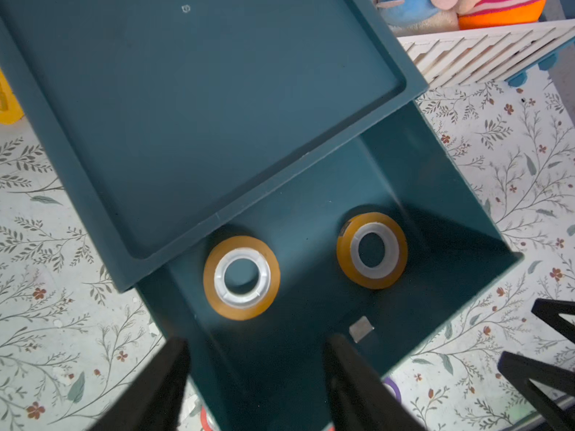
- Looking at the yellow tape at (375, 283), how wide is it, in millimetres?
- Roughly 58 mm.
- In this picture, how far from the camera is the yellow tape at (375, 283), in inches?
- Looks like 7.5 in.
